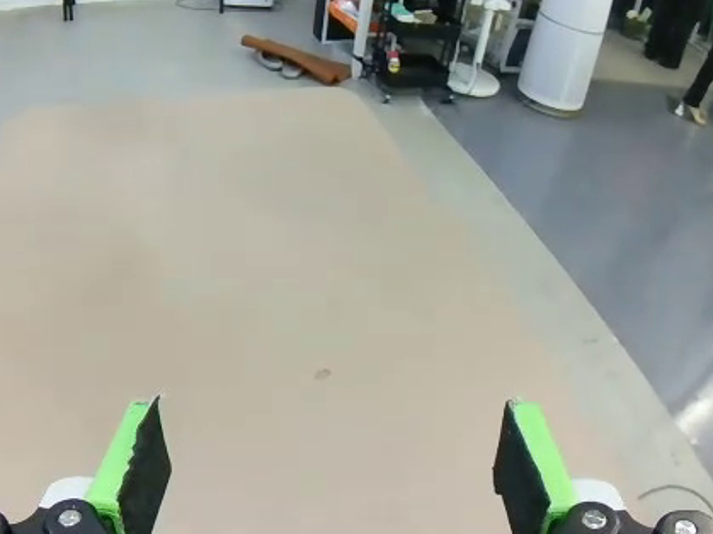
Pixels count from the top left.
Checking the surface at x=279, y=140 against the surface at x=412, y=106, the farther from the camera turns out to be the surface at x=412, y=106.
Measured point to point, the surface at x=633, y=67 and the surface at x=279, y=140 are 13.8 feet apart.
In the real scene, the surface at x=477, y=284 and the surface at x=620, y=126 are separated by 10.0 feet, point to point.
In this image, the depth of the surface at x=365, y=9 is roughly 9.6 feet.
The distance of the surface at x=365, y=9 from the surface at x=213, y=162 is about 7.9 feet.
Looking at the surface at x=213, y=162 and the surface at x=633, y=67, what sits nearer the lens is the surface at x=213, y=162.
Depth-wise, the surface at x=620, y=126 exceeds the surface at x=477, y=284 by 8.5 feet.
